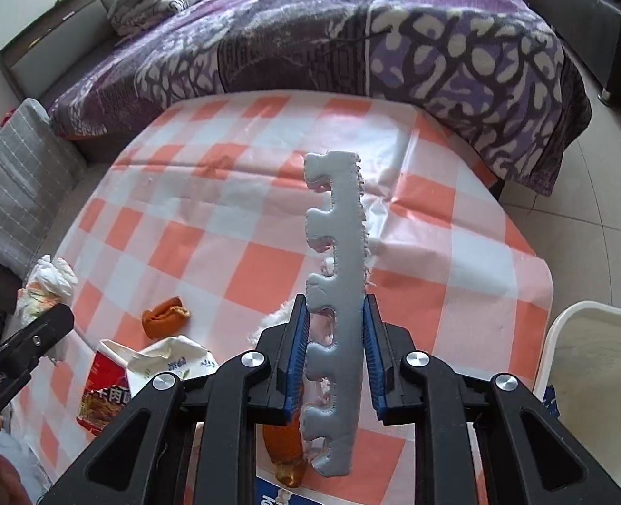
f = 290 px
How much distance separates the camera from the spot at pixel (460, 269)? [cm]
19.4 centimeters

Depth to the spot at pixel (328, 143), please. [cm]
29.0 centimeters

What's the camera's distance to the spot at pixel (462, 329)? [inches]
6.9 inches

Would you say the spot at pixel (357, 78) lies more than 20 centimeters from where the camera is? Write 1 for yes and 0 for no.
1

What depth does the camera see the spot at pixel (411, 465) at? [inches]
5.7 inches

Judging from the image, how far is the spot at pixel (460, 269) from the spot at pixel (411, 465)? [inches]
5.7 inches

